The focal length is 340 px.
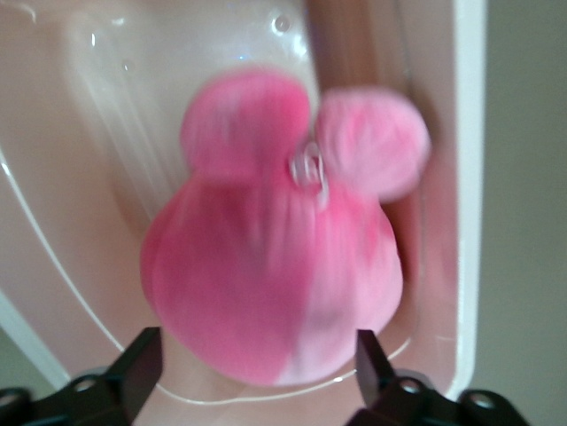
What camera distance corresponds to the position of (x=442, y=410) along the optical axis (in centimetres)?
10.1

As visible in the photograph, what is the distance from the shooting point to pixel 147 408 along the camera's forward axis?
0.833 ft

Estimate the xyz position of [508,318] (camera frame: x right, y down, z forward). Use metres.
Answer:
(0.265, 0.124, 0.405)

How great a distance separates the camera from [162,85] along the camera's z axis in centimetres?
25.2

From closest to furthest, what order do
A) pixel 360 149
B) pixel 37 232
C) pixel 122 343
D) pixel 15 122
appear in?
pixel 360 149
pixel 15 122
pixel 37 232
pixel 122 343

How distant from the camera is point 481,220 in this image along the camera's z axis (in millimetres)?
338

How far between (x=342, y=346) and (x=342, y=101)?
13.2cm

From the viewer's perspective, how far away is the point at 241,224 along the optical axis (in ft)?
0.59

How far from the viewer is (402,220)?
24.5 centimetres

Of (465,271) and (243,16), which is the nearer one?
(465,271)

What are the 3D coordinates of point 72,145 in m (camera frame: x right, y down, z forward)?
(-0.159, -0.052, 0.253)

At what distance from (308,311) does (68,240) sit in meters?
0.23

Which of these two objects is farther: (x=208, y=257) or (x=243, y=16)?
(x=243, y=16)

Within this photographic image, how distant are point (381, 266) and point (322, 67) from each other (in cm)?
15.6

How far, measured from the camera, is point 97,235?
0.29m

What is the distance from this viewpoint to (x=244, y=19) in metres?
0.24

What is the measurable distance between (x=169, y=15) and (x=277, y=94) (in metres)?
0.12

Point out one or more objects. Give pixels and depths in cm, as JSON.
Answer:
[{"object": "toy", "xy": [274, 266], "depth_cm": 17.8}]
